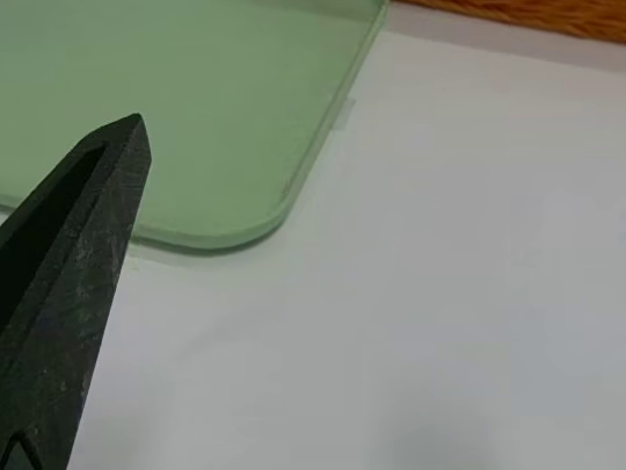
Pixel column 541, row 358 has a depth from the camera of 266 millimetres.
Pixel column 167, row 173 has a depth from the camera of 334 millimetres.
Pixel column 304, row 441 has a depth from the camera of 240 millimetres.
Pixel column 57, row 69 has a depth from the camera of 392 millimetres.
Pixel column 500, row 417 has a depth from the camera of 248 millimetres.
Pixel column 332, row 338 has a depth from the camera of 270 millimetres.
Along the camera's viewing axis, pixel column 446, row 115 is 381 millimetres out.
